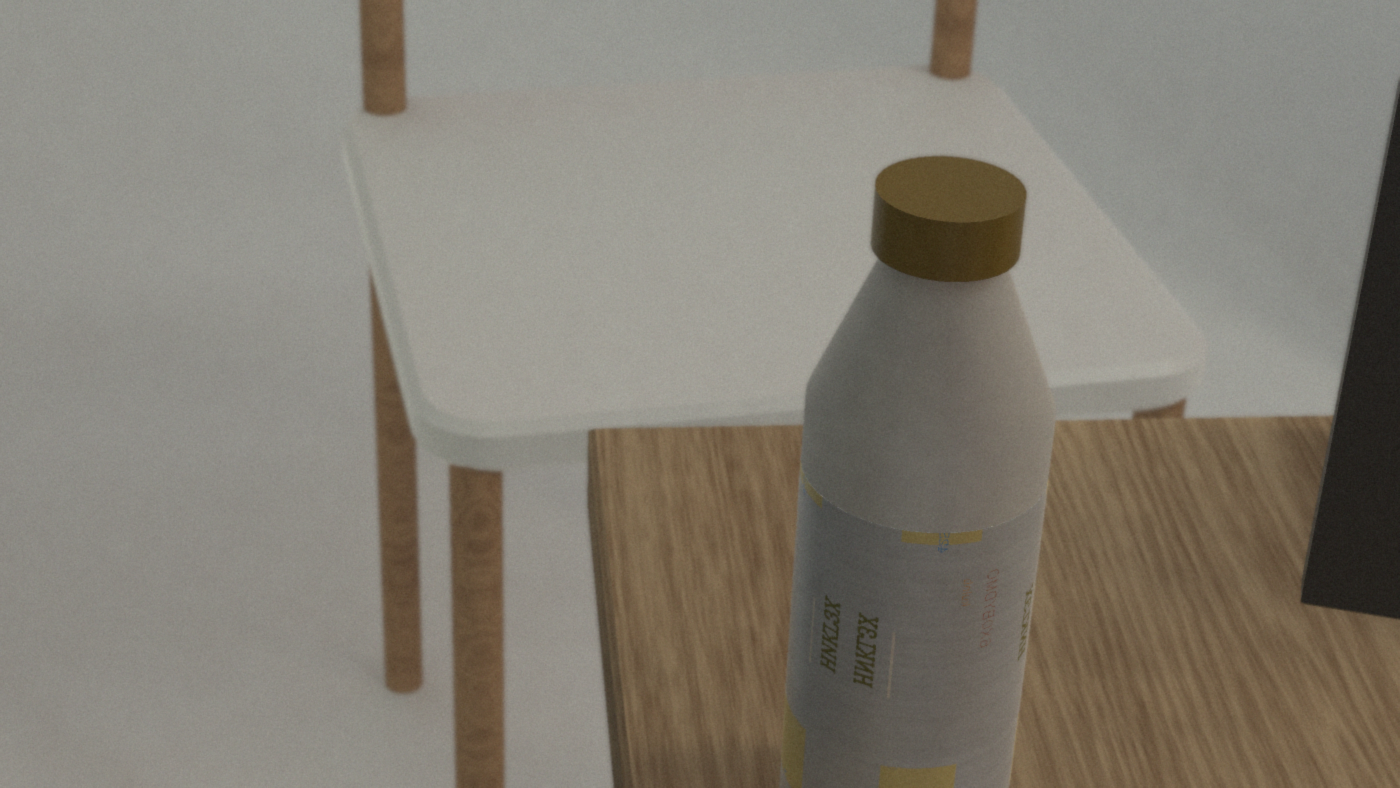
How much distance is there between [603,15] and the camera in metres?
2.934

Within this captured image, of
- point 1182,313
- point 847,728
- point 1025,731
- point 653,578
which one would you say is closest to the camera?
point 847,728

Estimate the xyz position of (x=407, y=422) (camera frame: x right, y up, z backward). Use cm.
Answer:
(-20.0, -1.9, -168.0)

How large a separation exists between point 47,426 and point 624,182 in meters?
0.807

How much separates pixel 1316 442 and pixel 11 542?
143.1 cm

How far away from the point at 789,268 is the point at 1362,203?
4.370ft

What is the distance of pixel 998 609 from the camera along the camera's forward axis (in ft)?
1.672

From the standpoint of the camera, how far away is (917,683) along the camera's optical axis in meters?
0.513

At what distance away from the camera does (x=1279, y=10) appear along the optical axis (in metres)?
3.024

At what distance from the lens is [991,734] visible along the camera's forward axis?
0.529m

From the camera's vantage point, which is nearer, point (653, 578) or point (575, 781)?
point (653, 578)

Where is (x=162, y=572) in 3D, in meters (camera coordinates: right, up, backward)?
(-0.419, -0.139, -1.915)

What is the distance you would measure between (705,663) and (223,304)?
5.718 ft

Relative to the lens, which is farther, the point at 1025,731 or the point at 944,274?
the point at 1025,731

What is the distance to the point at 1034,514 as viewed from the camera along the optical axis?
1.659 feet

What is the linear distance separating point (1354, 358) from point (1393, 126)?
4.5cm

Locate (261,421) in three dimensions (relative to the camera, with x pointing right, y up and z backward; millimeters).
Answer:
(-377, -24, -2113)

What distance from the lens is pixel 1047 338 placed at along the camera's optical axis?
1339 millimetres

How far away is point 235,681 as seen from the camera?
180.0 centimetres

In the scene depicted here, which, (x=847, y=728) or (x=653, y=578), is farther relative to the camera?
(x=653, y=578)

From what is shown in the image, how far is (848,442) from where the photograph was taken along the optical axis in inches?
19.36

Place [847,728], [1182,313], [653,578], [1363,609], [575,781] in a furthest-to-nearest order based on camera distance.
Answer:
[575,781], [1182,313], [653,578], [847,728], [1363,609]
